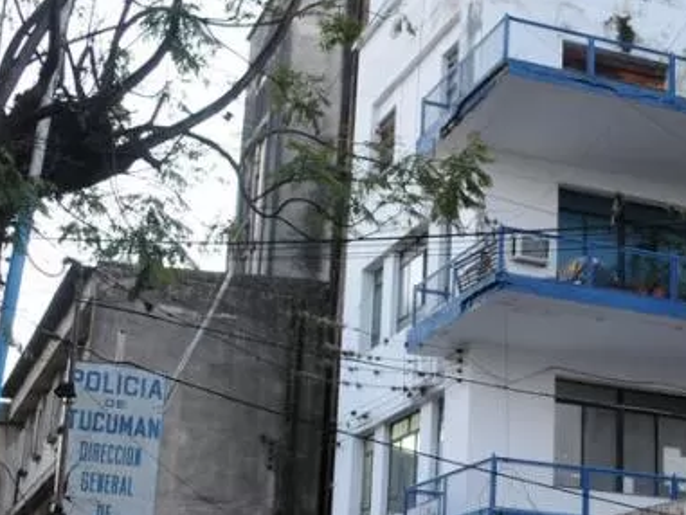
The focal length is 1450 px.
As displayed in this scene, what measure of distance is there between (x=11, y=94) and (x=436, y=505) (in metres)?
13.4

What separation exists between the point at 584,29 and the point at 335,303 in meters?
8.68

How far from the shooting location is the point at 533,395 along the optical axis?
75.5 feet

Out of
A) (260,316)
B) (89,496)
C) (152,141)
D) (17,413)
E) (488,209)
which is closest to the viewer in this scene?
(152,141)

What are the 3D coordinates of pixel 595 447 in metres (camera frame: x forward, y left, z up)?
(23.22, -4.10, -3.08)

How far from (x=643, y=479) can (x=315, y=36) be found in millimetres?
15783

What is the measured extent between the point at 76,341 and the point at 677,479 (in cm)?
1338

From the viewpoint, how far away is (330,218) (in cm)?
1265

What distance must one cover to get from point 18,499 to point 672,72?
25.7 meters

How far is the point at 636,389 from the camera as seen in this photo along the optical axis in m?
23.8

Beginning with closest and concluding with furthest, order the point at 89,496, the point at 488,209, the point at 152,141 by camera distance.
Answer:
the point at 152,141 → the point at 89,496 → the point at 488,209

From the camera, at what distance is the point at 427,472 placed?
24.1m

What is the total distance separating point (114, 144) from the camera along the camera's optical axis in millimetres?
12116

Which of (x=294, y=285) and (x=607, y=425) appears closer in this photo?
(x=607, y=425)

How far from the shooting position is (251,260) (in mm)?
32454

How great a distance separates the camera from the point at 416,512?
79.3 ft

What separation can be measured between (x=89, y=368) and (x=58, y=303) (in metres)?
20.6

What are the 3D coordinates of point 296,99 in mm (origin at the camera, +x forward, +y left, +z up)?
(13008, 411, 1394)

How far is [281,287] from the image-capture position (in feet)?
106

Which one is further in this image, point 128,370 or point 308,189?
point 308,189

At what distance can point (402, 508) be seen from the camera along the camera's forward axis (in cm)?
2507

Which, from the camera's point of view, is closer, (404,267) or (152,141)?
(152,141)

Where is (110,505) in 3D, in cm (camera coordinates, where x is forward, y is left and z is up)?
(1601, 257, -275)
